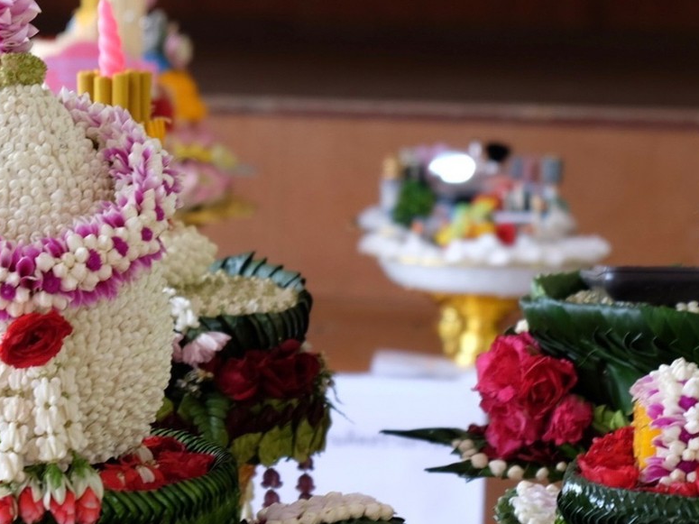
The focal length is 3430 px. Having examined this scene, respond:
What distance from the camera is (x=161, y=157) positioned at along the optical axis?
209 centimetres

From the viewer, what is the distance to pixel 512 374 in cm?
255

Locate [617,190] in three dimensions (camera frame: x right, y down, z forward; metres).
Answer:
(0.66, -0.17, 8.40)

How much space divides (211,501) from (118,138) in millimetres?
234

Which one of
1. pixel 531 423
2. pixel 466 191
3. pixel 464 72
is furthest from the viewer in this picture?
pixel 464 72

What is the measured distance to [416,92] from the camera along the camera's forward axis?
31.4 ft

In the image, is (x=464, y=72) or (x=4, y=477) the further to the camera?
(x=464, y=72)

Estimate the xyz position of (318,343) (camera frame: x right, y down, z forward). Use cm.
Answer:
(-5, 13, 530)

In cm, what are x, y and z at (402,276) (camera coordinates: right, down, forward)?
(8, 2, 518)

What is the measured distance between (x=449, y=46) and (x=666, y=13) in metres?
1.51

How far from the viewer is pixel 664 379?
2.15 meters

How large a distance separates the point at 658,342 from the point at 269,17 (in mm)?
11321

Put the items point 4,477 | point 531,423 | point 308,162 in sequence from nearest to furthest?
1. point 4,477
2. point 531,423
3. point 308,162

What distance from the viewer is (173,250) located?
2881 millimetres

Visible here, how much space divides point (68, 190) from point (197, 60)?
9.13 meters

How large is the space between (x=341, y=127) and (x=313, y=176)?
14cm

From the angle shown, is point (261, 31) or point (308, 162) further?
point (261, 31)

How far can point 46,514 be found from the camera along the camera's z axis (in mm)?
2012

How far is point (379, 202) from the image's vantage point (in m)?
8.52

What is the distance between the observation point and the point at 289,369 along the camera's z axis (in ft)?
9.20

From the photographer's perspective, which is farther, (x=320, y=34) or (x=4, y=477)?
(x=320, y=34)

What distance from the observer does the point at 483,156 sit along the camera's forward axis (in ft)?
18.6

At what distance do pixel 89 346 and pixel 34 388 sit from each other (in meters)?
0.05
